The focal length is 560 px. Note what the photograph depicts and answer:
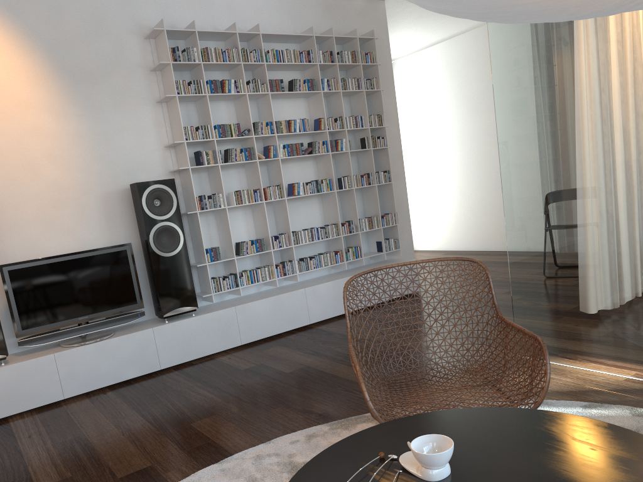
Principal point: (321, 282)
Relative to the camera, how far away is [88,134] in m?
3.90

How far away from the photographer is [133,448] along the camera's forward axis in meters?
2.71

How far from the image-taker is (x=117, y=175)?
402cm

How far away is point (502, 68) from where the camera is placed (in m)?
2.89

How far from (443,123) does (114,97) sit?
15.6 feet

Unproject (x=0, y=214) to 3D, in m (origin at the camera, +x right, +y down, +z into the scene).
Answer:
(-2.09, -0.45, 3.62)

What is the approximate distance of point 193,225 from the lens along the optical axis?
14.0 feet

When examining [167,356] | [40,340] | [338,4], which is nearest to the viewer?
[40,340]

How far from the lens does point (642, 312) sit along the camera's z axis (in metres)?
2.57

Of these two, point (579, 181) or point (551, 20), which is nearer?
point (551, 20)

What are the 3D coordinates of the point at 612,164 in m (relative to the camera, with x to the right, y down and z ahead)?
(1.33, -0.54, 2.54)

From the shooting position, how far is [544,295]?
9.75 ft

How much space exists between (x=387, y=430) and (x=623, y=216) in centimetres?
179

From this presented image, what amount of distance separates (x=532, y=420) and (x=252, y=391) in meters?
2.14

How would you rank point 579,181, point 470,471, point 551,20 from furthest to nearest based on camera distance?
point 579,181 → point 551,20 → point 470,471

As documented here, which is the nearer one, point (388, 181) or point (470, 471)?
point (470, 471)

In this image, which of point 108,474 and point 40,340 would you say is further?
point 40,340

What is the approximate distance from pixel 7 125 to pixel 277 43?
2.24 metres

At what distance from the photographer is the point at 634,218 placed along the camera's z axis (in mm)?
2508

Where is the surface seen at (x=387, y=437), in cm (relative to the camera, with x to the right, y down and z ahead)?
(17, 39, 138)

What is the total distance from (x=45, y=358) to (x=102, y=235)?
0.97 metres

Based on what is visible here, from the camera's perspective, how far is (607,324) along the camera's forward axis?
2716mm

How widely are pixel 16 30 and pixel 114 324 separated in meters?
2.03
